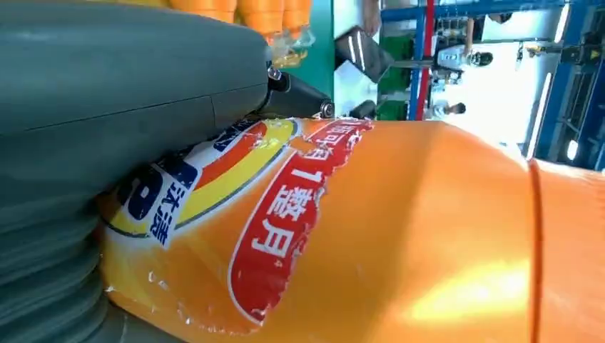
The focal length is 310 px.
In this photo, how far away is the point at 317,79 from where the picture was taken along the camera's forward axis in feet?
2.302
